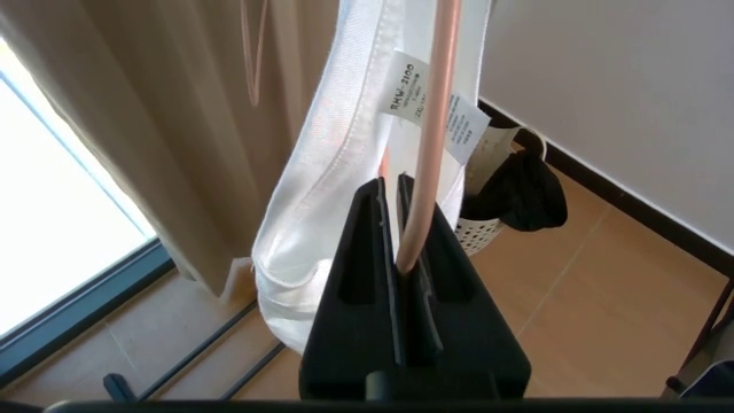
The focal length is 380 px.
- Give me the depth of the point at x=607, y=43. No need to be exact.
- 53 in
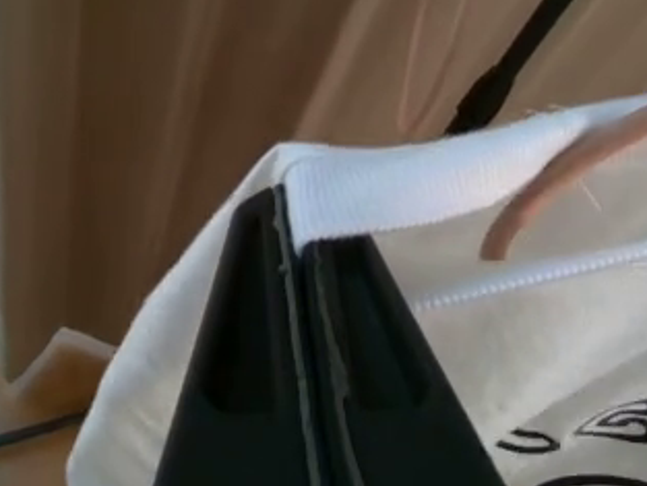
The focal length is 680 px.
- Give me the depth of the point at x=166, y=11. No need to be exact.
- 26 in
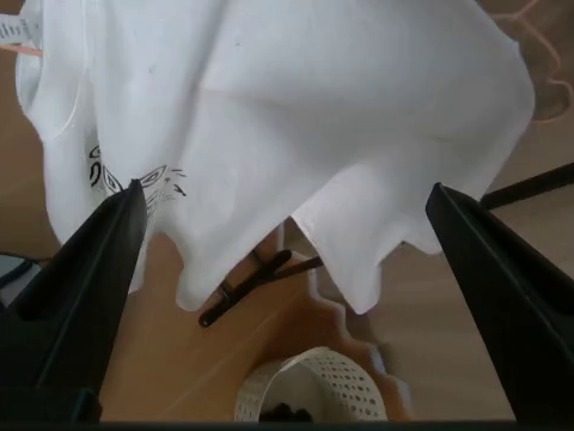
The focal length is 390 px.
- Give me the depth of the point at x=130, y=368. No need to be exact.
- 44 in
